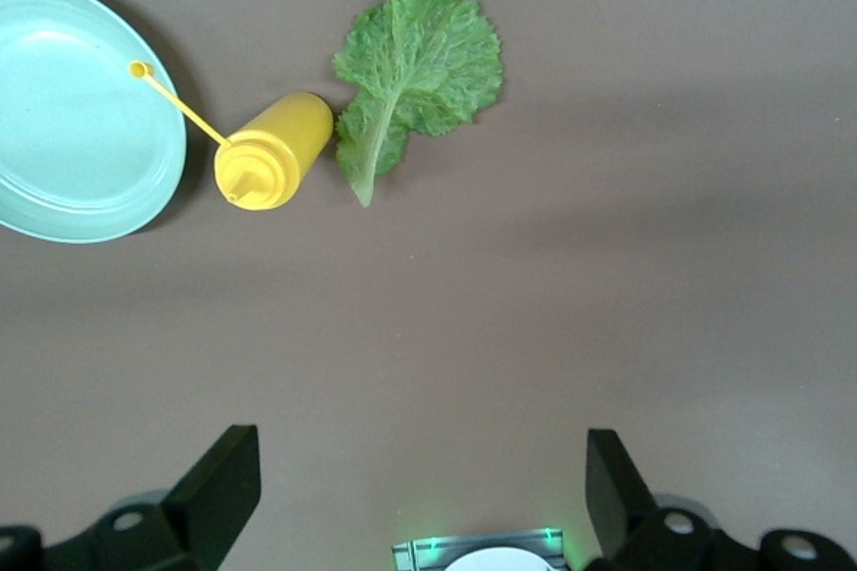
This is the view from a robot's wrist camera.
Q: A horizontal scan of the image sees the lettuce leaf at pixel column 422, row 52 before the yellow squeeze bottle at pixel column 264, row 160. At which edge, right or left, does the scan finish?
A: Left
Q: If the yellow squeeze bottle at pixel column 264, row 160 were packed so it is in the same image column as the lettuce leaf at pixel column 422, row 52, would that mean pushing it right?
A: Yes
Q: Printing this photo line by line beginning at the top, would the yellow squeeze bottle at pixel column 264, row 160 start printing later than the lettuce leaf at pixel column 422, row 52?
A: Yes
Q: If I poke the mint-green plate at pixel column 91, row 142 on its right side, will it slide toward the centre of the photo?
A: No
